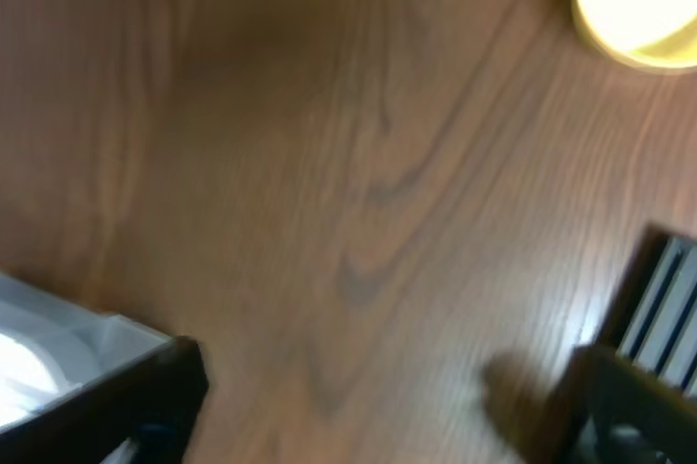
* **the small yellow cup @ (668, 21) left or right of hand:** right
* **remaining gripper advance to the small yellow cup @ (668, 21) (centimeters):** 26.4
